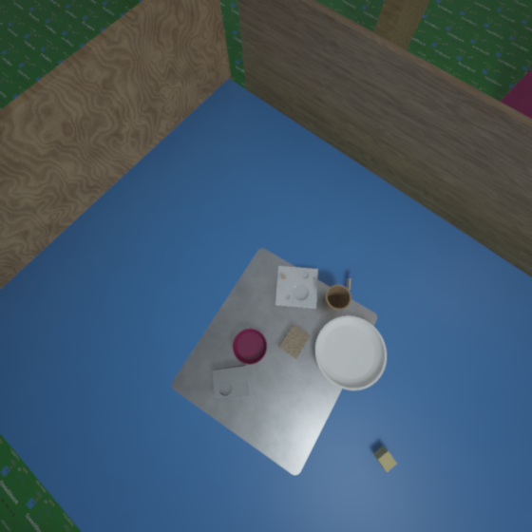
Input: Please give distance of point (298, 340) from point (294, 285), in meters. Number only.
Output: 0.14
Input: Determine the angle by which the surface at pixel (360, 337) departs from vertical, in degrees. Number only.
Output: 90
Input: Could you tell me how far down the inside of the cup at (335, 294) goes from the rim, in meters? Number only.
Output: 0.06
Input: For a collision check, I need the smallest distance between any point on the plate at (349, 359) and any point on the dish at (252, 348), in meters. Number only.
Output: 0.12
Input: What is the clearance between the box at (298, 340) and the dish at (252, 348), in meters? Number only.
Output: 0.03
